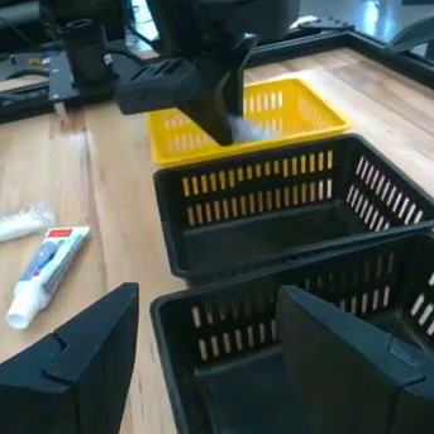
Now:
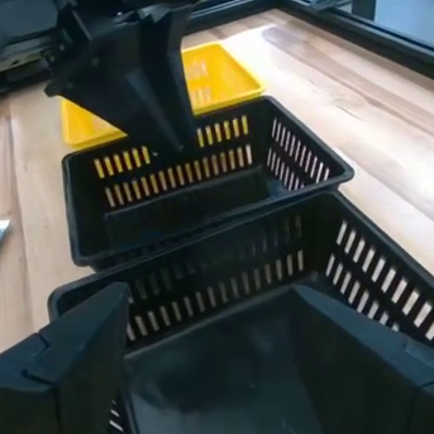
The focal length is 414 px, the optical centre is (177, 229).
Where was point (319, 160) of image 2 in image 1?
[411, 201]
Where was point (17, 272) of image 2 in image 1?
[96, 278]
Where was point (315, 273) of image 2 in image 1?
[400, 311]
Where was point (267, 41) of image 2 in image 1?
[339, 78]
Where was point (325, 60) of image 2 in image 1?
[400, 102]
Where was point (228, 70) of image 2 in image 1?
[307, 104]
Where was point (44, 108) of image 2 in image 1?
[119, 124]
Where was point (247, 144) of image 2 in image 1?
[329, 179]
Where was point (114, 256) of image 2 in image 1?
[212, 273]
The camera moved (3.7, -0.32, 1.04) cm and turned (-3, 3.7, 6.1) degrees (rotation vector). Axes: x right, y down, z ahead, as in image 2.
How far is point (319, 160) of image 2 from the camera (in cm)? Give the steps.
In image 1: (411, 201)
Lens distortion: small
Without the rotation = (411, 201) rotated by (3, -3.7, -6.1) degrees = (373, 158)
Disparity in x = 373 - 319 = 54 px
Pixels from centre = 373 - 177 = 196 px
Depth = (focal length * move right - pixels from centre * move ahead) / disparity = (414 * 3.7 - 196 * 1.04) / 54 = (1531.8 - 203.84) / 54 = 1327.96 / 54 = 24.6 cm
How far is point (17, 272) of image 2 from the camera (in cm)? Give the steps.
In image 1: (96, 278)
Lens distortion: small
Without the rotation = (96, 278) rotated by (3, -3.7, -6.1) degrees = (73, 267)
Disparity in x = 73 - 17 = 56 px
Pixels from centre = 73 - 177 = -104 px
Depth = (focal length * move right - pixels from centre * move ahead) / disparity = (414 * 3.7 - (-104) * 1.04) / 56 = (1531.8 - (-108.16)) / 56 = 1639.96 / 56 = 29.3 cm
